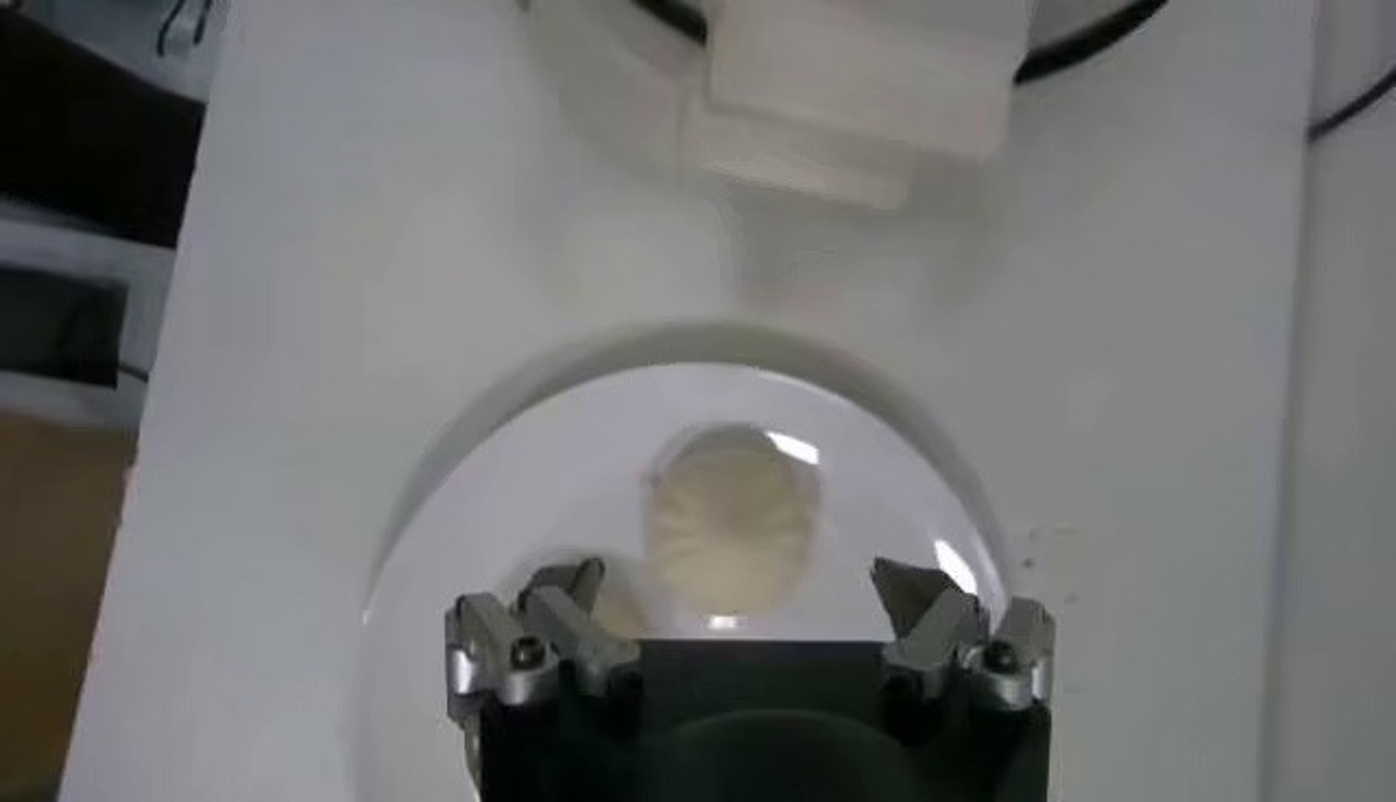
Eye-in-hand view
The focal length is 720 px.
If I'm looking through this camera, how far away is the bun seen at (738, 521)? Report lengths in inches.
13.2 in from the camera.

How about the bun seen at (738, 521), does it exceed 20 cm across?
No

